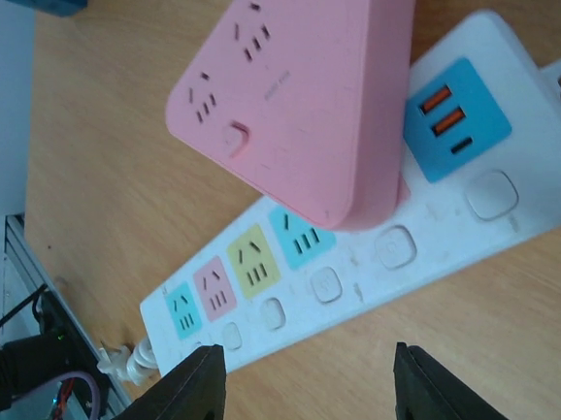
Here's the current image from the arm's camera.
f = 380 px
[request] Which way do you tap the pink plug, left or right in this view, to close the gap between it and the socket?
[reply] right
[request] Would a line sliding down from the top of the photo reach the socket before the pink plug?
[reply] no
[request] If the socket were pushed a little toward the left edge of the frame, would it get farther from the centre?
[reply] no
